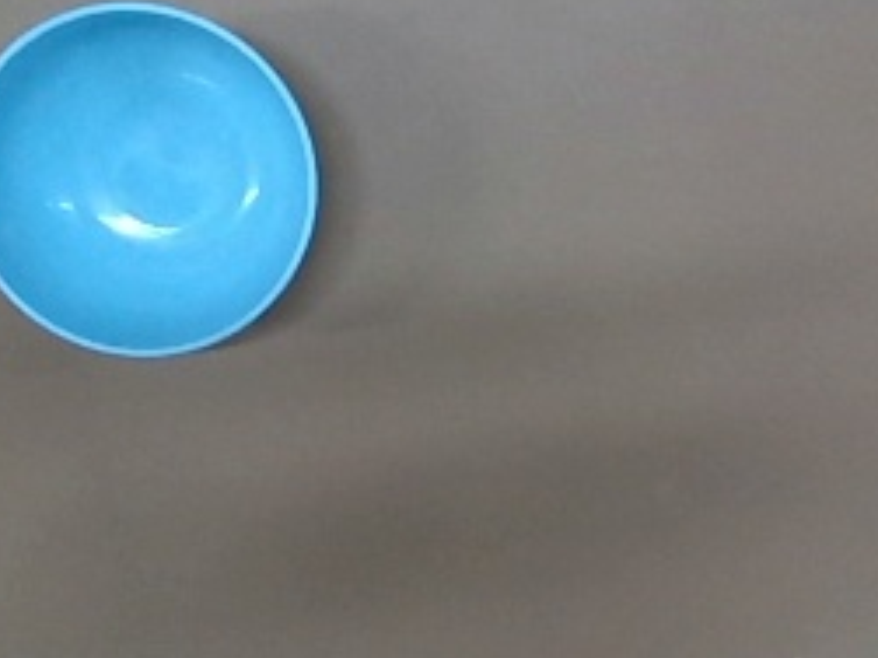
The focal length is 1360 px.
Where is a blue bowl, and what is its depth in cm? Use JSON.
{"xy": [134, 145], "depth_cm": 55.0}
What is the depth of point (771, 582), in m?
0.609
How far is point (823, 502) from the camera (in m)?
0.601
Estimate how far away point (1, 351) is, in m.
0.575
